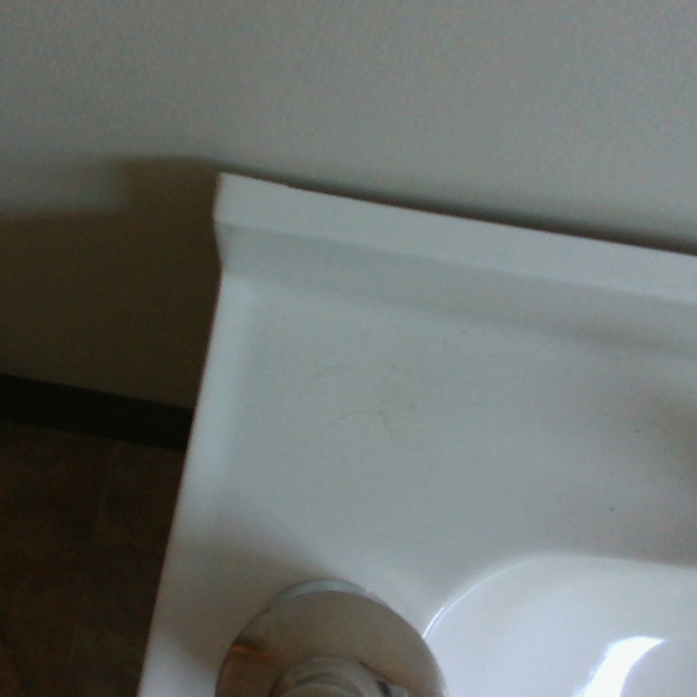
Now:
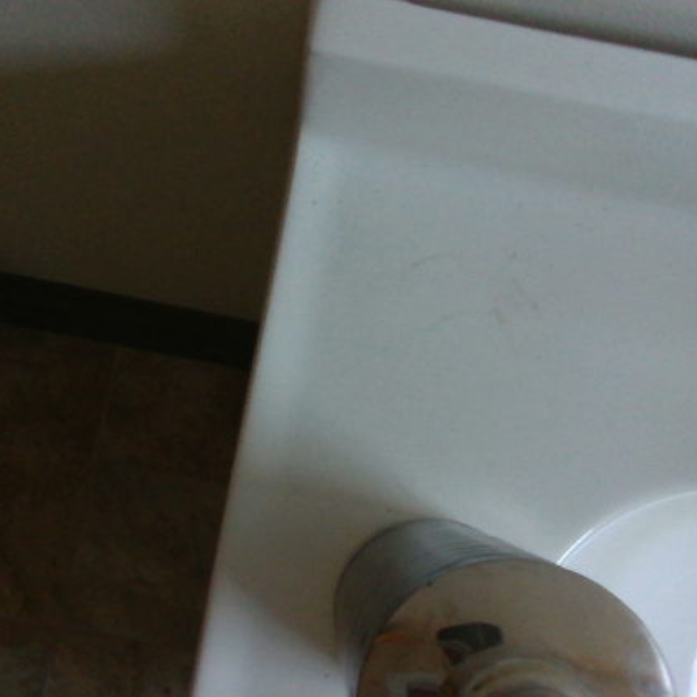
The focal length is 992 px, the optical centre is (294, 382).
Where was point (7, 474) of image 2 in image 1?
[9, 561]
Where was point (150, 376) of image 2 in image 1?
[145, 468]
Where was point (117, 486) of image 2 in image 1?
[112, 572]
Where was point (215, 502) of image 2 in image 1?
hidden
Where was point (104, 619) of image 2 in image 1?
out of view
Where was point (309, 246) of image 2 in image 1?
[231, 361]
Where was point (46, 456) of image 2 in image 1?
[47, 544]
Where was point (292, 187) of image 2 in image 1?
[219, 314]
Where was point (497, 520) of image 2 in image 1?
[382, 581]
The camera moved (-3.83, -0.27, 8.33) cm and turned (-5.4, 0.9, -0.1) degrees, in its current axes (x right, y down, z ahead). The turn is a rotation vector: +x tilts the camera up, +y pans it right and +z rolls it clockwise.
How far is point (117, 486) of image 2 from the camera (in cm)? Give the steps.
Match in image 1: (112, 572)
Lens distortion: small
With the camera's turn undone = (112, 572) rotated by (5.4, -0.9, 0.1) degrees = (98, 477)
Disparity in x = 98 - 117 = -19 px
Pixels from centre = 98 - 294 = -196 px
Depth = (focal length × move right - pixels from centre × move ahead) / disparity = (992 × (-3.83) - (-196) × 8.33) / (-19) = (-3799.36 - (-1632.68)) / (-19) = -2166.68 / (-19) = 114.0 cm
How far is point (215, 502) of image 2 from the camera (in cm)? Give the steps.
Match in image 1: hidden, so can't triangulate
Depth ≈ 115.9 cm
